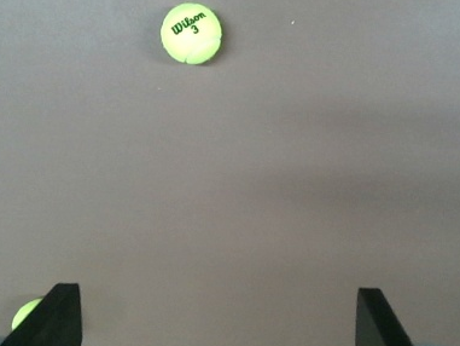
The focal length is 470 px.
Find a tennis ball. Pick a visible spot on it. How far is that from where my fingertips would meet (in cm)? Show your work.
Where the fingertips would meet: pixel (219, 314), depth ~ 16.4 cm
Tennis ball: pixel (190, 32), depth ~ 51.2 cm
Ahead = object depth - fingertip depth = 51.2 - 16.4 = 34.8 cm
Right of the fingertips ~ -5.4 cm
Down from the fingertips ~ -17.7 cm
Total distance = sqrt(ahead**2 + right**2 + down**2) = sqrt(34.8**2 + (-5.4)**2 + (-17.7)**2) = 39.4 cm
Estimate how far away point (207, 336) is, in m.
0.646
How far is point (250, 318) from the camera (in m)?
0.644
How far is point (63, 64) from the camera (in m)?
0.573
